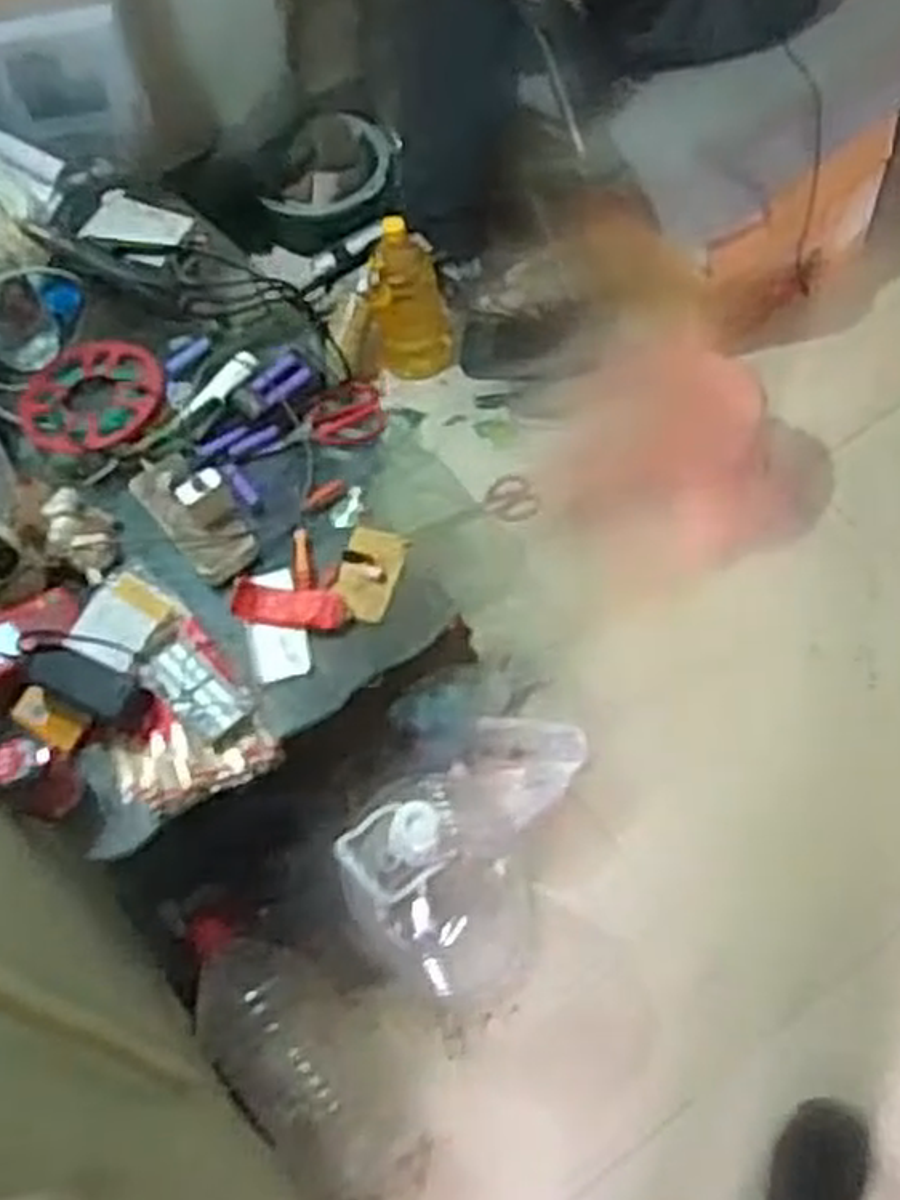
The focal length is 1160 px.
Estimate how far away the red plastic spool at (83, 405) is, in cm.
147.1
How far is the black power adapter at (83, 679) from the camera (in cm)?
125.1
